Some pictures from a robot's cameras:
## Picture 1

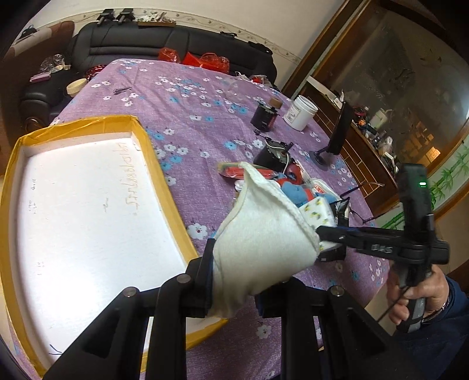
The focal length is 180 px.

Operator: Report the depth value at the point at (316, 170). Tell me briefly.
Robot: Approximately 45.7 centimeters.
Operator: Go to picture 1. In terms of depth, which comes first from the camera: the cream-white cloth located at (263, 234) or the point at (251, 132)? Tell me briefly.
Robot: The cream-white cloth located at (263, 234) is closer.
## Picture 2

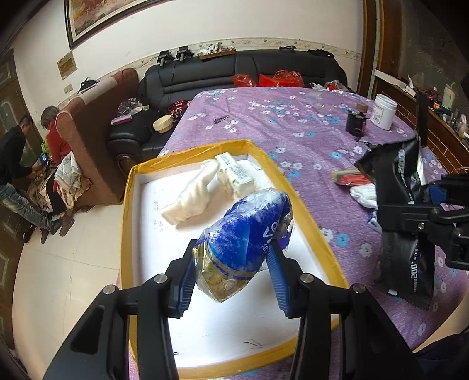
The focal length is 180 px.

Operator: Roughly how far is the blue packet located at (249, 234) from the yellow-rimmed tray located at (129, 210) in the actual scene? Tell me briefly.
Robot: That's roughly 20.6 centimeters.
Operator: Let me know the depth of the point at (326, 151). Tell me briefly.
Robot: 34.8 centimeters, roughly.
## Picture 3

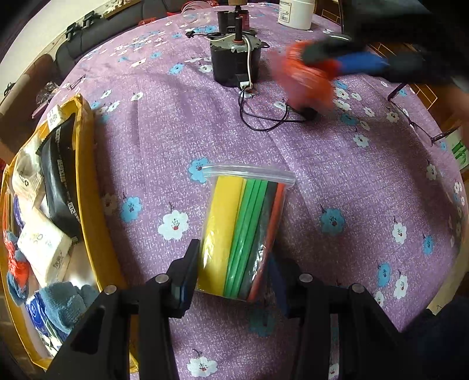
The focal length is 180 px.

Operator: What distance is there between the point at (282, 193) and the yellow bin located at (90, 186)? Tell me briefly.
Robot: 15.9 centimeters
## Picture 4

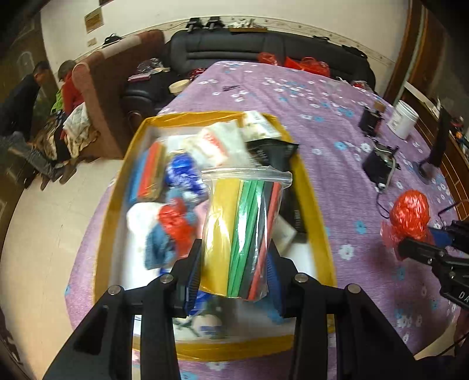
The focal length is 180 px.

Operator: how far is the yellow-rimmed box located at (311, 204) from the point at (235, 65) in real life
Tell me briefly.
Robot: About 62.7 centimeters.
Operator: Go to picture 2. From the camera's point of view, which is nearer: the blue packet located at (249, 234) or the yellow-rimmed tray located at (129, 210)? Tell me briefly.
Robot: The nearer one is the blue packet.
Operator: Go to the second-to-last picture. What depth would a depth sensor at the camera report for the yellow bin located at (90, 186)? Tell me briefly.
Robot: About 12.0 centimeters.
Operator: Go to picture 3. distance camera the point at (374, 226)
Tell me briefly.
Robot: I'd say 12.6 centimeters.
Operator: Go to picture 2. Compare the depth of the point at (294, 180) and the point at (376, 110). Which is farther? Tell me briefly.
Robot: I think the point at (376, 110).
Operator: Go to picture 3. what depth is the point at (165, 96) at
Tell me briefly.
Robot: The camera is 18.1 centimeters from the point at (165, 96).
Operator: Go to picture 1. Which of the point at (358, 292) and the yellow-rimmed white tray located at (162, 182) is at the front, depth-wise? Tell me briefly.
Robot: Pretty sure it's the yellow-rimmed white tray located at (162, 182).
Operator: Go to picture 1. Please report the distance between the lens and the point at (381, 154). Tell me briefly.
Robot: Maybe 87.0 centimeters.
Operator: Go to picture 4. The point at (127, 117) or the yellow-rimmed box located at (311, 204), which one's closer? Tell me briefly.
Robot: It's the yellow-rimmed box located at (311, 204).
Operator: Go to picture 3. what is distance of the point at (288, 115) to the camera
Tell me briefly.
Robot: It's 16.6 centimeters away.
